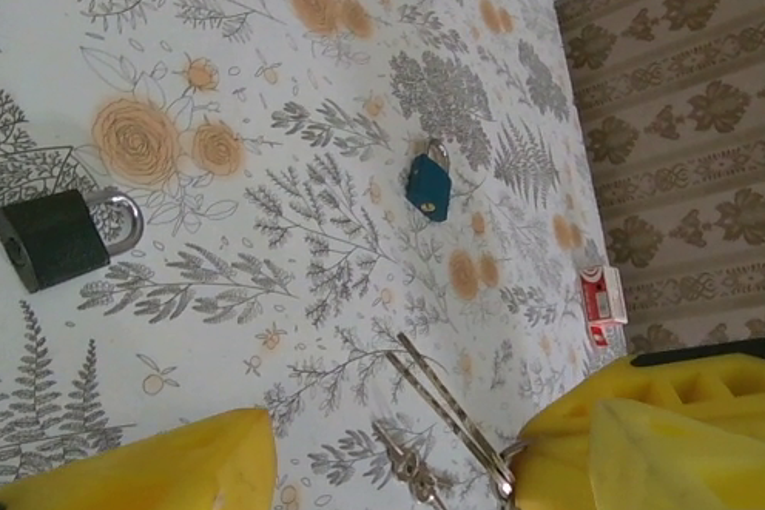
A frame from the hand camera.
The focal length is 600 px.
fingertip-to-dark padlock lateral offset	Left 131 mm
